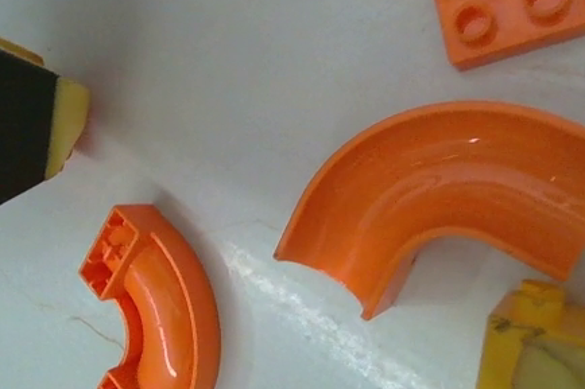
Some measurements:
Suppose the image is rotated so its left edge becomes the top edge. Would the orange arch be above or below the curved orange trough?
above
If a crop box centered on the curved orange trough were slid until it was centered on the orange arch, would it slide right or left?
left
Turn the image a quarter turn counterclockwise. Which of the curved orange trough or the orange arch would then be further right?
the orange arch
